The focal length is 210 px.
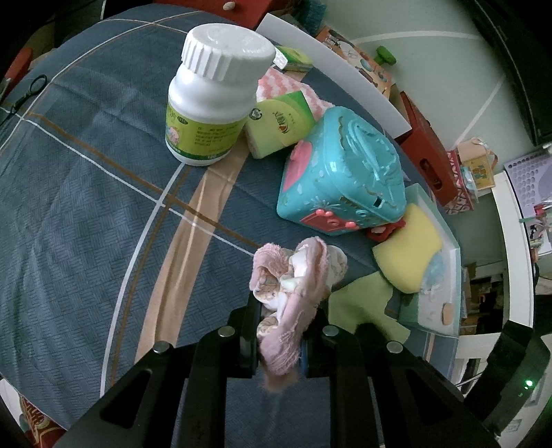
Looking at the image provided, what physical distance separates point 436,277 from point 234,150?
13.10 inches

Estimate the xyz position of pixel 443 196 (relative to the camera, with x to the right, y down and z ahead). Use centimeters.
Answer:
(58.4, -13.9, 55.4)

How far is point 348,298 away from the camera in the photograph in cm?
19.2

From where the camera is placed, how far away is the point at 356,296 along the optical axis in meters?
0.199

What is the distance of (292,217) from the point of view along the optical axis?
0.569ft

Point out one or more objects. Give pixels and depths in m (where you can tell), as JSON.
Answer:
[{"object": "blue plaid bedspread", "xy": [86, 207]}, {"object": "white pill bottle", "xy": [214, 97], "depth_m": 0.091}, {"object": "green tissue pack", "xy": [279, 120], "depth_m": 0.160}, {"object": "crumpled pink cloth", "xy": [297, 276], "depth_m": 0.083}, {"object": "teal toy box", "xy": [341, 176], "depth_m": 0.112}, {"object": "pink-and-white cloth", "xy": [297, 86], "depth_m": 0.180}]

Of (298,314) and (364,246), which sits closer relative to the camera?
(298,314)

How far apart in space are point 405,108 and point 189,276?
64.0 cm

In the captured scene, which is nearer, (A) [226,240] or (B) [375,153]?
(B) [375,153]

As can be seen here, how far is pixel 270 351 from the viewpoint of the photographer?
7.3 centimetres

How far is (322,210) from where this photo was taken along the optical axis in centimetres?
14.5

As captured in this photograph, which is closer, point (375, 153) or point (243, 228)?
point (375, 153)

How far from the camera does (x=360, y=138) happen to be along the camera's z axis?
0.122 metres

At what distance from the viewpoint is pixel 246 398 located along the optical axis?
0.418 feet

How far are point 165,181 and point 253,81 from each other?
0.093 meters

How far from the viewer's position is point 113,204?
0.114 metres

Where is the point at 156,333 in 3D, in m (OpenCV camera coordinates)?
(-0.077, 0.063, 0.112)

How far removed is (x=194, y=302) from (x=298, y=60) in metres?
0.334
